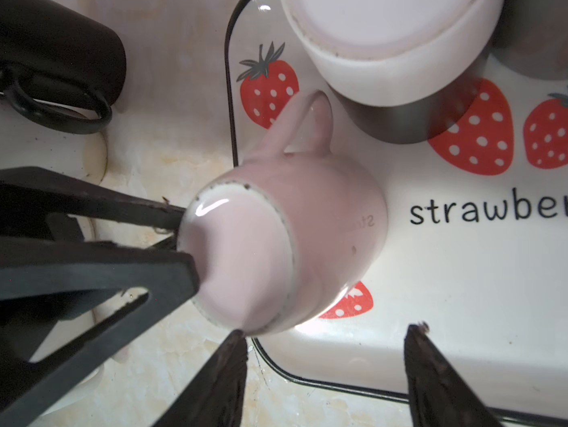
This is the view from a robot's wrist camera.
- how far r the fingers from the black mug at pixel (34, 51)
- That's about 284 mm.
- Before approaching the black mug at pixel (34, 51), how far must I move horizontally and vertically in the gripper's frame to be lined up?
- Go 215 mm to the left and 81 mm up.
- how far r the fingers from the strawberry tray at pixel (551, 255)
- That's about 137 mm.
